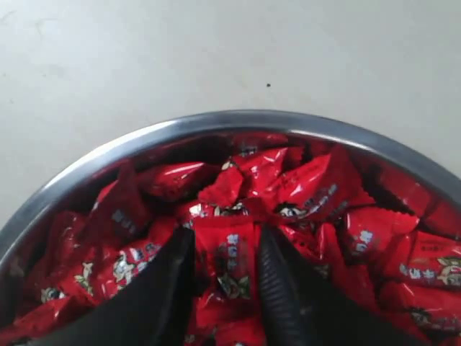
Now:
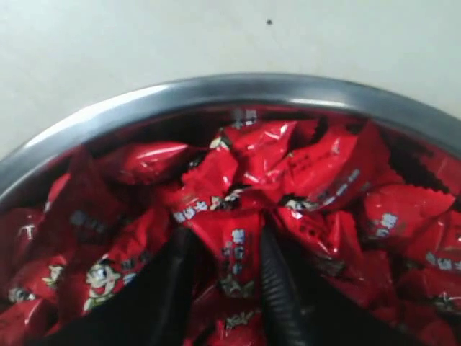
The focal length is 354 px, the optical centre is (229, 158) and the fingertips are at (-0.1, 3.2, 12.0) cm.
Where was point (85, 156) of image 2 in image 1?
[130, 167]
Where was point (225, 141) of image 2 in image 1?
[233, 164]
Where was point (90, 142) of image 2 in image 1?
[135, 156]
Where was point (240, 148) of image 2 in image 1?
[245, 169]
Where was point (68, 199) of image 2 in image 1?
[113, 200]
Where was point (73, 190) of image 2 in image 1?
[117, 193]
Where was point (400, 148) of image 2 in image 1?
[370, 176]
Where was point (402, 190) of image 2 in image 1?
[375, 211]
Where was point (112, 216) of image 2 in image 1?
[142, 221]
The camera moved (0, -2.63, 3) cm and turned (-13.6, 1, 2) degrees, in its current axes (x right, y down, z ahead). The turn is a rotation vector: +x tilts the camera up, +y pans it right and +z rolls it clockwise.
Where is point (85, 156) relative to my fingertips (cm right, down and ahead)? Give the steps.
In image 1: (130, 167)
Lens distortion: small
Corrected for the turn = (130, 167) rotated by (13.6, -1, -2) degrees = (120, 85)
Shift in y = 85 − 156 = -71 px
Pixels from centre = 85 − 158 = -73 px
Depth = (focal length × move down − pixels from centre × move ahead) / shift = (354 × (-2.63) − (-73) × 3) / (-71) = (-931.02 − (-219)) / (-71) = -712.02 / (-71) = 10.0 cm
Right of the camera = (x − centre x) × depth / focal length = (85 − 229) × 10.0 / 354 = -4.1 cm
Down from the camera = (y − centre y) × depth / focal length = (156 − 158) × 10.0 / 354 = -0.1 cm
From the fingertips = (right, down, depth) − fingertips = (-4.1, -0.1, 10.0) − (-0.1, 3.2, 12.0) = (-4.0, -3.3, -2.0) cm
Between the fingers? no
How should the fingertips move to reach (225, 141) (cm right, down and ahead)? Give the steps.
In image 1: (233, 164)
Lens distortion: small
Corrected for the turn = (233, 164) rotated by (13.6, -1, -2) degrees = (226, 79)
Shift in y = 79 − 141 = -62 px
Pixels from centre = 79 − 158 = -79 px
Depth = (focal length × move down − pixels from centre × move ahead) / shift = (354 × (-2.63) − (-79) × 3) / (-62) = (-931.02 − (-237)) / (-62) = -694.02 / (-62) = 11.2 cm
Right of the camera = (x − centre x) × depth / focal length = (225 − 229) × 11.2 / 354 = -0.1 cm
Down from the camera = (y − centre y) × depth / focal length = (141 − 158) × 11.2 / 354 = -0.5 cm
From the fingertips = (right, down, depth) − fingertips = (-0.1, -0.5, 11.2) − (-0.1, 3.2, 12.0) = (0.0, -3.7, -0.8) cm
Between the fingers? no
